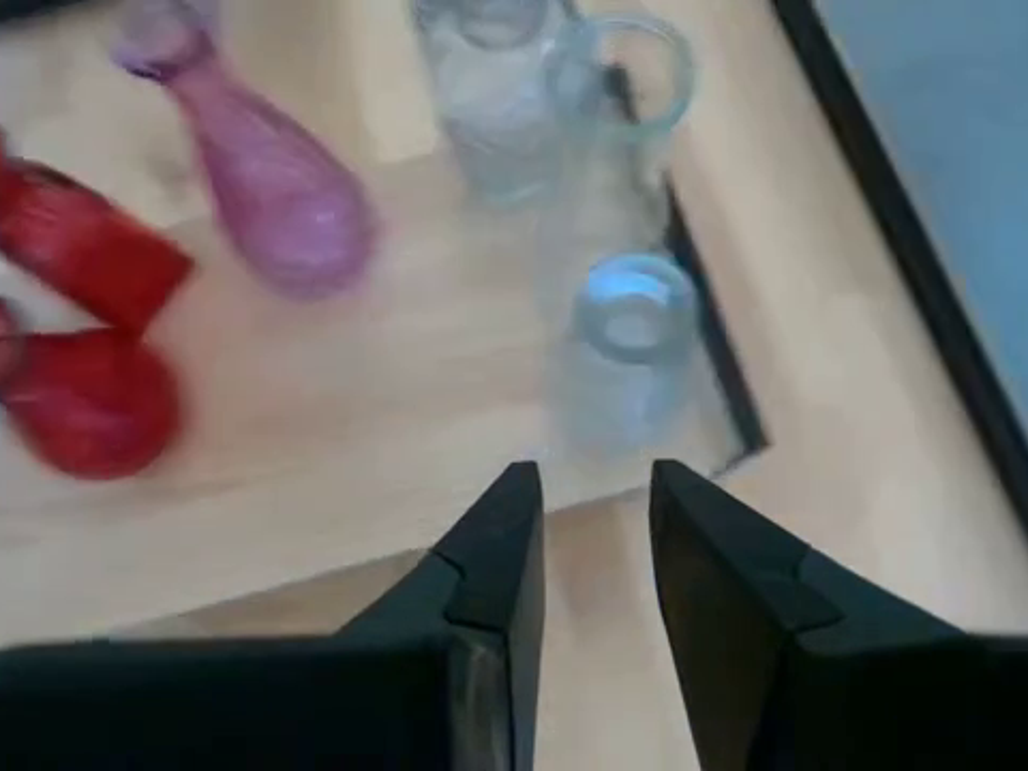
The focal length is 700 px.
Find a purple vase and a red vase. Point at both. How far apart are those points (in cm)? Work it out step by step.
Purple vase: pixel (294, 210), depth ≈ 30.6 cm
Red vase: pixel (52, 223), depth ≈ 28.6 cm
Gap in the image plane ≈ 9.5 cm
Depth gap = 30.6 - 28.6 = 2.0 cm
Total distance = sqrt(gap in the image plane^2 + depth gap^2) = sqrt(9.5^2 + 2.0^2) = 9.7 cm
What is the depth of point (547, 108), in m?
0.272
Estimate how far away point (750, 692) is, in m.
0.068
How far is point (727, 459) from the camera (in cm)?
32.0
